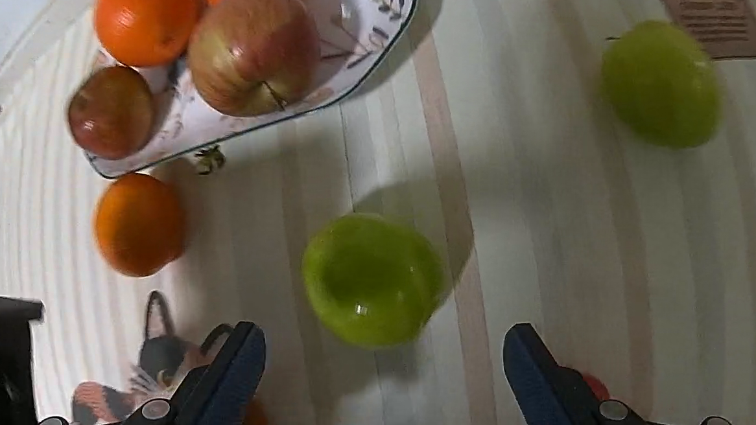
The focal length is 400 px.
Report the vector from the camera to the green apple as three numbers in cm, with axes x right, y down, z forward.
[-0.4, 2.1, 14.7]
